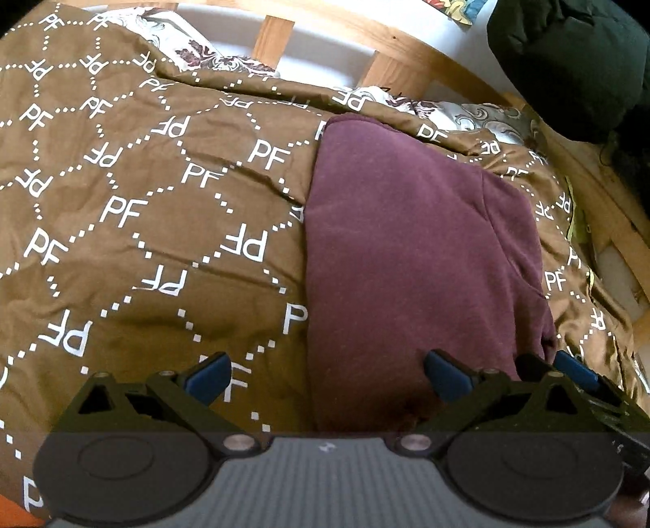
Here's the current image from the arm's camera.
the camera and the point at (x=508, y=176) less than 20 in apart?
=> Yes.
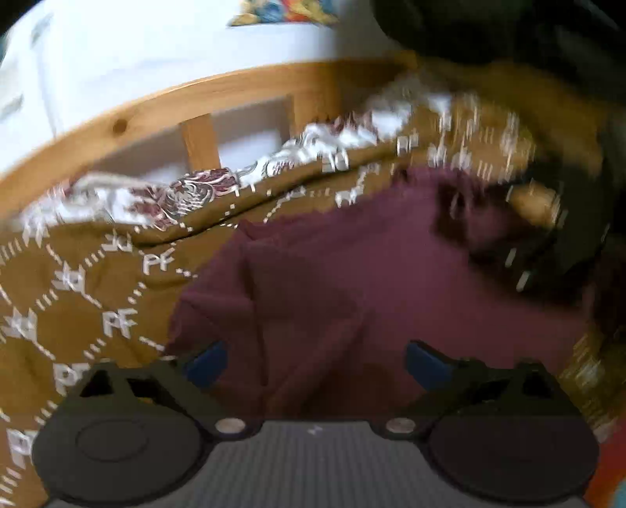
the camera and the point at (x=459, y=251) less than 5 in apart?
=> No.
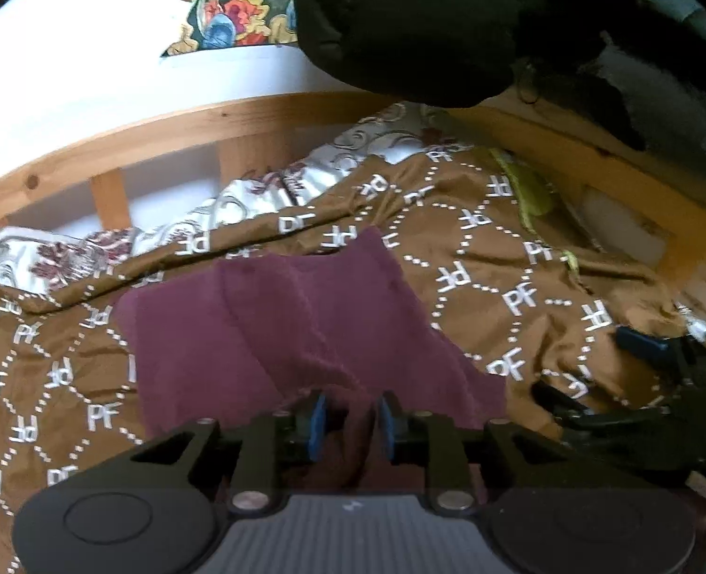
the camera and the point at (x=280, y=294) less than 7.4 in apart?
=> No.
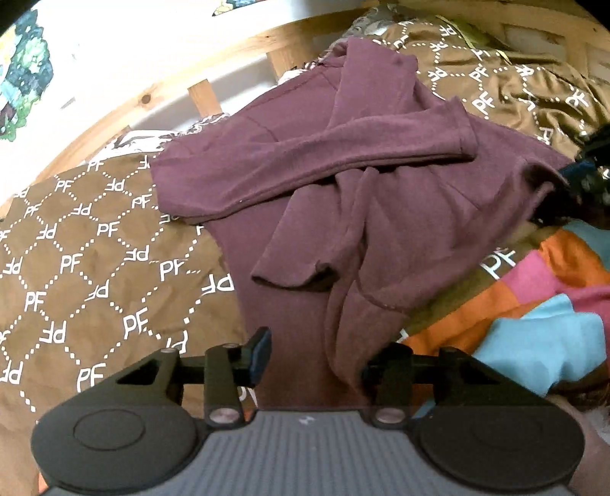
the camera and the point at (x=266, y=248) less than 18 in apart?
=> Yes.
